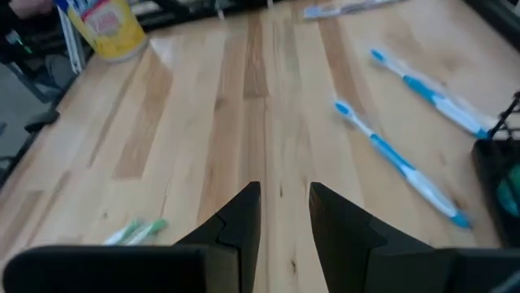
Sideways distance, fingertips to the toothbrush near column 418, row 180? In millimeters, please. Leave out the unit. Count right as positive.
=> 139
What's the remaining forward stroke to the toothbrush near column 418, row 180? In millimeters, please. Leave out the unit.
=> 126
